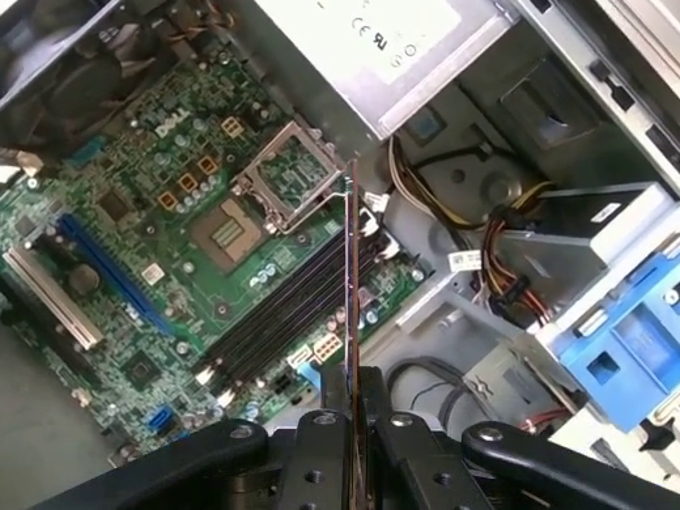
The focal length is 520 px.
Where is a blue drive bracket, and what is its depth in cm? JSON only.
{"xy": [668, 322], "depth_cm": 21.1}
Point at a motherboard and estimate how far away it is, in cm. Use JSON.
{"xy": [165, 263], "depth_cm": 36.2}
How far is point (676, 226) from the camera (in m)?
0.216
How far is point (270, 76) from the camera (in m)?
0.364
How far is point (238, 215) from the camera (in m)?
0.359
